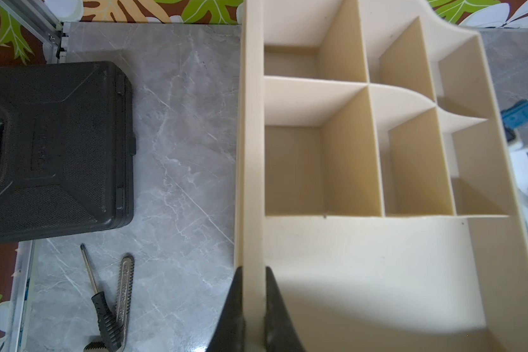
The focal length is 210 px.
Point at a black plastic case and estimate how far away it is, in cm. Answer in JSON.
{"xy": [55, 112], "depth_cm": 29.7}
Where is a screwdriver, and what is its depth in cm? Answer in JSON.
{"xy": [106, 319], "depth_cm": 29.0}
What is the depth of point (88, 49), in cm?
38.7
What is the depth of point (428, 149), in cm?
14.5
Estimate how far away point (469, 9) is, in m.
0.45
